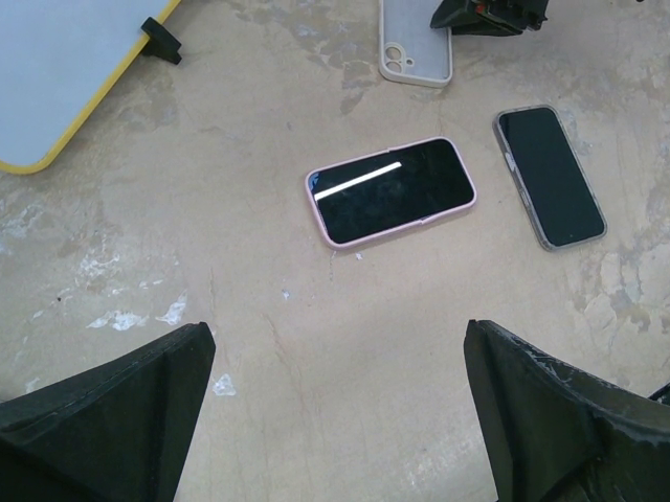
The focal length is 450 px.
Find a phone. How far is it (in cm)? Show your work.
Position in the image: (380, 194)
Opposite edges: (379, 153), (403, 229)
Size in the image = sqrt((403 - 379)**2 + (229 - 153)**2) = 80 px
Real size ~ 7.3 cm
Depth = focal length * real size / size in the image = 450 * 7.3 / 80 = 41.1 cm
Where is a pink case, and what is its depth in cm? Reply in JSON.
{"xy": [450, 211], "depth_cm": 41.0}
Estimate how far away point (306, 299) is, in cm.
37.3
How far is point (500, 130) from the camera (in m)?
0.447
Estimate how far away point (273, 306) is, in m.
0.366
